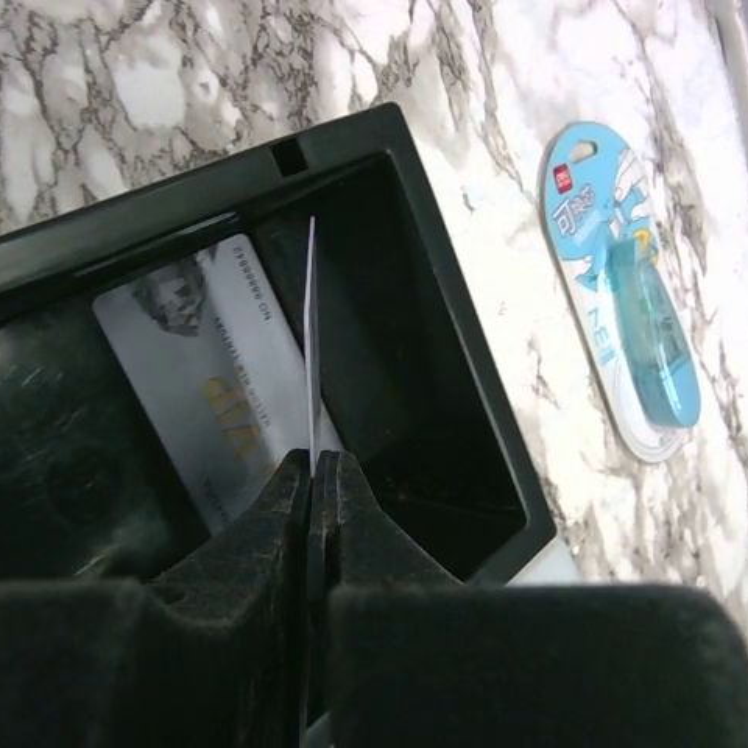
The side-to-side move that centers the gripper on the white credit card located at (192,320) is 4 centimeters to the left.
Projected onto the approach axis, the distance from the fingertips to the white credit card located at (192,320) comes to 6 centimeters.
